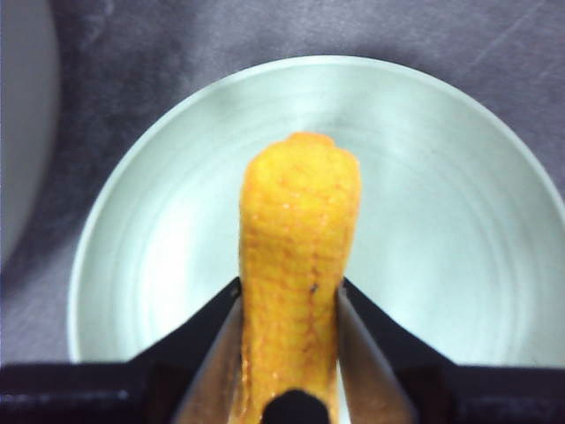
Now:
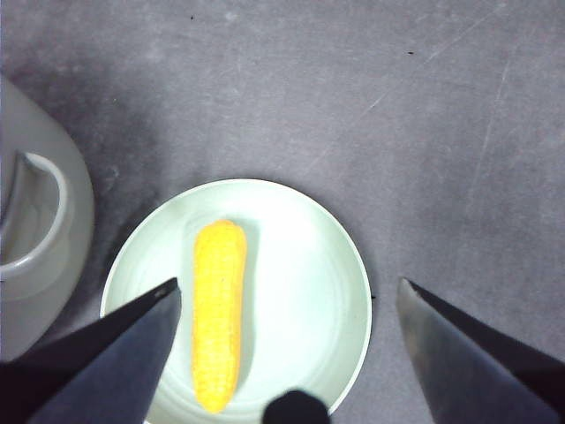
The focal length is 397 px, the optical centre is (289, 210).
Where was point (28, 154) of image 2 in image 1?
out of view
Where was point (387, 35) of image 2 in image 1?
out of view
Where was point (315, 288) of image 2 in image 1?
[461, 289]
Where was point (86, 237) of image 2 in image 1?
[36, 143]
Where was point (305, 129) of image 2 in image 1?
out of view
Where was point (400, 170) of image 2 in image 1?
out of view
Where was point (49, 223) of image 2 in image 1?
out of view
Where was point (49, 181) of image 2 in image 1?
out of view
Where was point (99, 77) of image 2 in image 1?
out of view
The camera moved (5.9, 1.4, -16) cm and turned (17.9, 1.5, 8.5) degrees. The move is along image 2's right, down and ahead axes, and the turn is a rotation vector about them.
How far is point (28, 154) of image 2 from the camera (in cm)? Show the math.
Match in image 1: out of view, so can't triangulate
Depth: about 22.8 cm
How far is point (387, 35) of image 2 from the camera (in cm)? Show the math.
Match in image 1: out of view, so can't triangulate
Depth: about 40.6 cm
